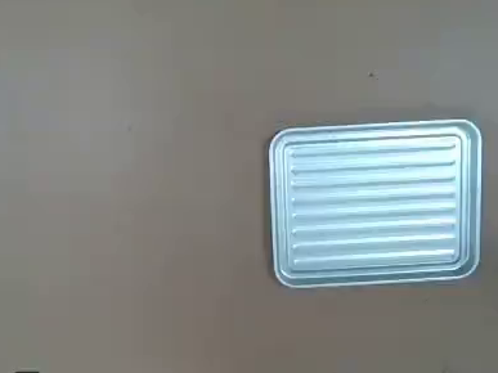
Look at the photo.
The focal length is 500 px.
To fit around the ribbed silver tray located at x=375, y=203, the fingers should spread 10.2 in.
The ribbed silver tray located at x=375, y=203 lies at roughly 24.5 in from the camera.
